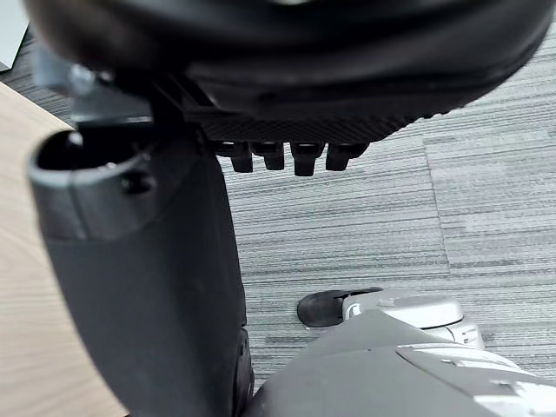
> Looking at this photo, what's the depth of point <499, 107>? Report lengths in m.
Maybe 0.590m.
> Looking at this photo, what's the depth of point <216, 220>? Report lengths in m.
Maybe 0.060m.
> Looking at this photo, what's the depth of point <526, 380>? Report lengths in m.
Maybe 0.081m.
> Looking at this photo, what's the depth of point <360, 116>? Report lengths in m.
Maybe 0.061m.
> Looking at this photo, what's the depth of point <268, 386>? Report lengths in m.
Maybe 0.088m.
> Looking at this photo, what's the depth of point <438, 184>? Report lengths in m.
Maybe 0.578m.
